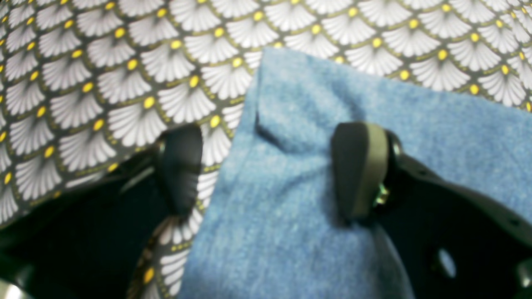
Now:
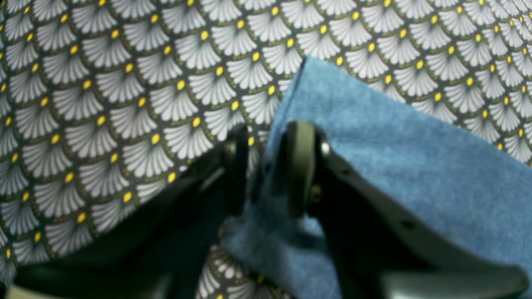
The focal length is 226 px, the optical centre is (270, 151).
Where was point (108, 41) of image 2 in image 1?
out of view
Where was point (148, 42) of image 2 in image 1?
out of view
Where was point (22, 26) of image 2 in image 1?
out of view
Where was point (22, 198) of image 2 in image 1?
out of view
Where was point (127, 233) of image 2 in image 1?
on the gripper
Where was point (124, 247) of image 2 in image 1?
on the gripper
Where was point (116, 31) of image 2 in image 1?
out of view
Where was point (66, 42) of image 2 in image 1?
out of view
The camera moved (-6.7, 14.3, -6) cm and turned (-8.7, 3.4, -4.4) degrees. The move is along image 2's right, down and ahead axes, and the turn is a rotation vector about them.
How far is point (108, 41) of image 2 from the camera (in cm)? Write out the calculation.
Same point in image 1: out of view, so can't triangulate
Depth by eye ≈ 15.8 cm
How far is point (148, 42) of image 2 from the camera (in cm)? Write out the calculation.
Same point in image 1: out of view, so can't triangulate
Depth by eye ≈ 15.9 cm
